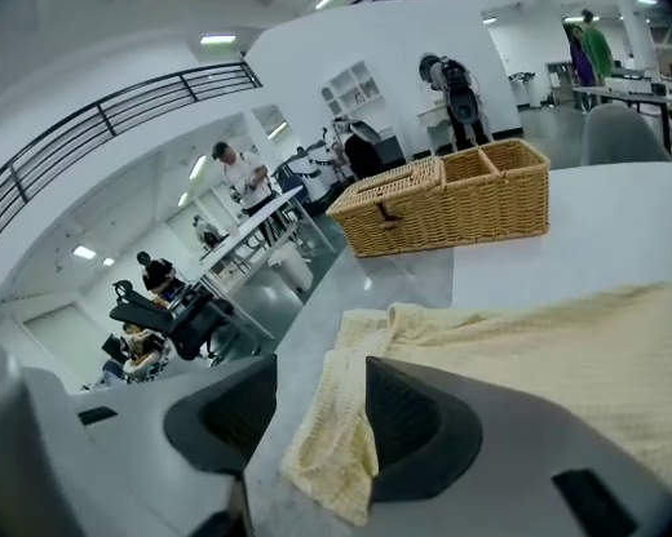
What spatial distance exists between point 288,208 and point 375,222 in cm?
307.4

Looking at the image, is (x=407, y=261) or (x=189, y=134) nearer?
(x=407, y=261)

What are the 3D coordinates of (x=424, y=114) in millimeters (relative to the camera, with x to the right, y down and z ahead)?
(1331, -2241, 2277)

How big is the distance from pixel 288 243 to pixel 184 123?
282.1cm

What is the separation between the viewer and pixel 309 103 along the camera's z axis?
117.76 inches

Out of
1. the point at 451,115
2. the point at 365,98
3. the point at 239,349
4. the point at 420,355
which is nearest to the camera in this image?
the point at 420,355

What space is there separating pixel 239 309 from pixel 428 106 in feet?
12.263

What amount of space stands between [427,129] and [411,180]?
128.57 inches

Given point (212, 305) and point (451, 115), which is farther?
point (451, 115)

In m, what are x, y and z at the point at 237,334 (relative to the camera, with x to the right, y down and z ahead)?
(-0.979, 0.673, 1.752)

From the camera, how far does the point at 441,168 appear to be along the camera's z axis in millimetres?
252

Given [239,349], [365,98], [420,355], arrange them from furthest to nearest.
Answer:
[365,98], [239,349], [420,355]

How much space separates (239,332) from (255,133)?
3522 mm

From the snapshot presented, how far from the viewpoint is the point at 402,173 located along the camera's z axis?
0.287 m

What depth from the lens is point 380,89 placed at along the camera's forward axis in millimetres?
2428

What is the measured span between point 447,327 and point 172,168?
193.83 inches

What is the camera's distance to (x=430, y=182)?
0.213 meters

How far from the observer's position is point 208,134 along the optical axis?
2.869m

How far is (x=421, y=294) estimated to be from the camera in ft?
0.757

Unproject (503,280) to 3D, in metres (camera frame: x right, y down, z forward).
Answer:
(0.188, 0.015, 0.183)

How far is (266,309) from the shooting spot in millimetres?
1868

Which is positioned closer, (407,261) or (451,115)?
(407,261)

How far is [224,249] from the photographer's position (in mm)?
1272
